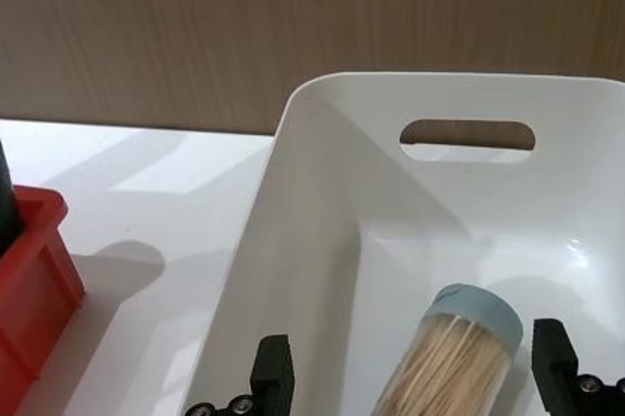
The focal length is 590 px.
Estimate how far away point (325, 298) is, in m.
0.343
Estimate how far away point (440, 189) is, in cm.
37.1
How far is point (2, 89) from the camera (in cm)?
48.6
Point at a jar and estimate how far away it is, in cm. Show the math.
Position in the image: (448, 392)
Endpoints: (401, 359), (493, 404)
Apparent span = √((493 - 401)² + (404 - 359)²) = 102 px
True span ≈ 4.6 cm
Distance = focal length · true span / apparent span = 590 · 4.6 / 102 = 26.6 cm
